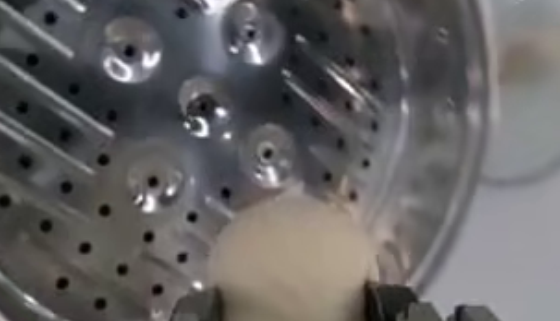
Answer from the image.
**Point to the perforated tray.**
x=167, y=107

